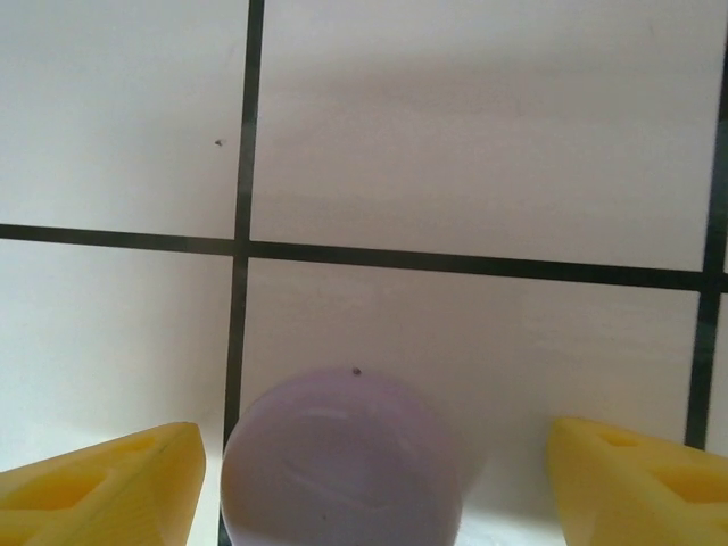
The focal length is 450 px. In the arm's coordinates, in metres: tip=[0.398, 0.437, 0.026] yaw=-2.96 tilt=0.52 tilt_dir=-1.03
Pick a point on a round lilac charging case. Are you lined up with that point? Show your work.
Round lilac charging case: at (341, 460)
Where the gripper would land: (373, 443)
Offset right in the image: about -0.004 m
Offset up in the image: about 0.000 m
Image right, in the arm's axes = (cos(yaw), sin(yaw)) = (cos(-2.96), sin(-2.96)) = (-0.984, -0.181)
Image up, in the arm's axes = (-sin(yaw), cos(yaw)) = (0.181, -0.984)
Move = offset right * image right + offset up * image up = -0.004 * (-0.984, -0.181) + 0.000 * (0.181, -0.984) = (0.004, 0.001) m
New position = tip + move = (0.398, 0.437) + (0.004, 0.001) = (0.402, 0.438) m
Length of the move = sqrt(0.004^2 + 0.001^2) = 0.004 m
Lined up (within 0.02 m)? 0.004 < 0.02, so yes
